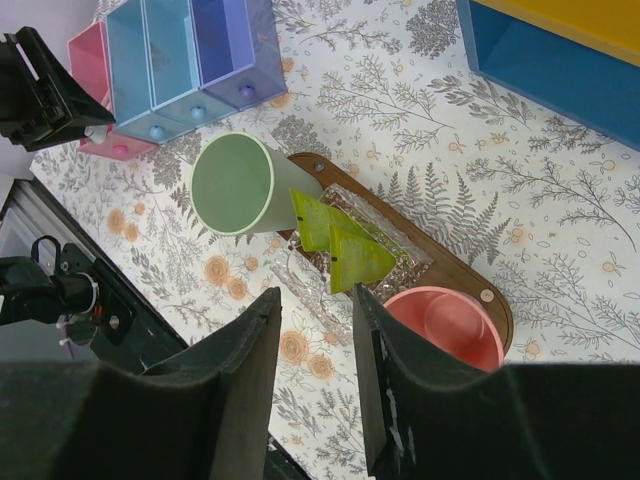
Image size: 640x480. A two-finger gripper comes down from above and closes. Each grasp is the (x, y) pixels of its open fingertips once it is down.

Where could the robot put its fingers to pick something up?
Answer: [[311, 333], [329, 284]]

